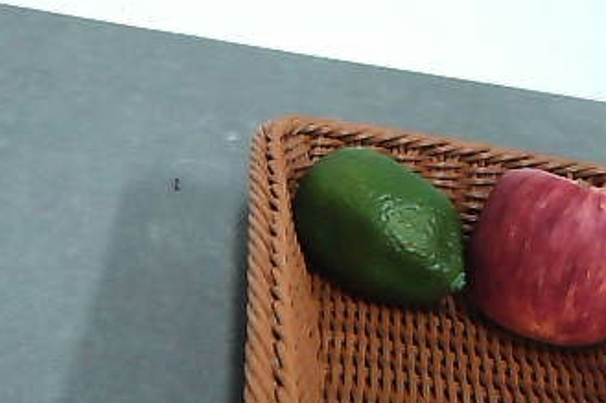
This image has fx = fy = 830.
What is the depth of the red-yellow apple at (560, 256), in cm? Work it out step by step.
Real span: about 6.4 cm
Edge pixels: (542, 339), (578, 183)
Apparent span = sqrt((578 - 542)^2 + (339 - 183)^2) = 160 px
Depth = focal length * real span / apparent span = 830 * 6.4 / 160 = 33.2 cm
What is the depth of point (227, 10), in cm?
70.3
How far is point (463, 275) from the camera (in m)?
0.355
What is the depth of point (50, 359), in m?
0.327
